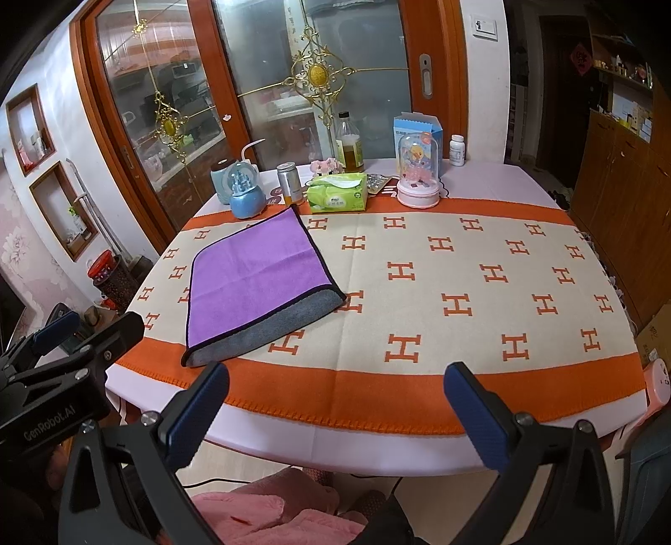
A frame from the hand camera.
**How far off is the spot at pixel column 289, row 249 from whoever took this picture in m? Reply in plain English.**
I'd estimate 0.523 m.

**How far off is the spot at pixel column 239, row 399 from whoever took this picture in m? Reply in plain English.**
I'd estimate 0.326 m.

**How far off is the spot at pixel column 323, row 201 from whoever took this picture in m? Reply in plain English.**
I'd estimate 0.577 m.

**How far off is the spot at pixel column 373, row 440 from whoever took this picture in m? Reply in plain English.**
I'd estimate 0.269 m.

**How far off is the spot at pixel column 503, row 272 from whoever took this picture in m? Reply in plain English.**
I'd estimate 0.402 m.

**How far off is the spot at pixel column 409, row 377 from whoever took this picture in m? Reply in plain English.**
I'd estimate 0.315 m.

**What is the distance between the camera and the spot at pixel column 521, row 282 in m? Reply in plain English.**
That's 0.379 m.

